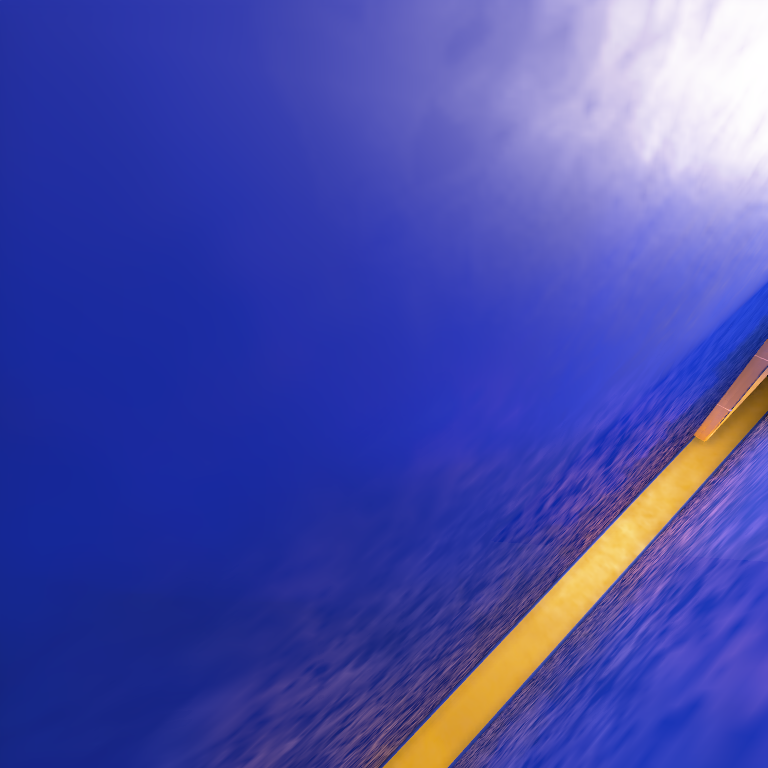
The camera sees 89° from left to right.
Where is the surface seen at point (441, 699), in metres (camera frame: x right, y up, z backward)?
(0.203, -1.112, -1.376)

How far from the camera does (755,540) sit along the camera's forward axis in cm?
27.4

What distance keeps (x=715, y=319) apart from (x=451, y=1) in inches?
24.86

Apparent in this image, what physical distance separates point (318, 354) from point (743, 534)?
0.39 m

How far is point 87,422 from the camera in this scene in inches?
3.94

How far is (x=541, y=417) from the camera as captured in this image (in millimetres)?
320

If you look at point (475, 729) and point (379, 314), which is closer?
point (379, 314)

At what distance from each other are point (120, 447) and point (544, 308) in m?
0.20

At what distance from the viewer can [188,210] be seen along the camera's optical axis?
0.09 meters

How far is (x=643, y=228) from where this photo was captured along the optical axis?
0.781 ft

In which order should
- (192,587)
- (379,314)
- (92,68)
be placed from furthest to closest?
1. (192,587)
2. (379,314)
3. (92,68)

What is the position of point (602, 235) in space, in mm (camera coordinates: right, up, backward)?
(118, 80, -211)

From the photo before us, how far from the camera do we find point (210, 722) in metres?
0.25

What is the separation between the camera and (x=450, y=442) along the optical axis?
0.787ft

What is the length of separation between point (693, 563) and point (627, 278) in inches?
13.47

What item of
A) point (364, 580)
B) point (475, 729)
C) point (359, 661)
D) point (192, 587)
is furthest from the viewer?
point (475, 729)

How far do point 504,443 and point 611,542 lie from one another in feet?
5.40

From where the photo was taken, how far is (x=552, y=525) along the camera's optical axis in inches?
27.04

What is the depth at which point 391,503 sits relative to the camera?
237 mm

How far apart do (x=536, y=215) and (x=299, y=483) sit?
153 millimetres

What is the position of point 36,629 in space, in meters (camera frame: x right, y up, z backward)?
(-0.113, -0.080, -0.127)

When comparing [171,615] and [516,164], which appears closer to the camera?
[516,164]

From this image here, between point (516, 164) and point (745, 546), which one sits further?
point (745, 546)
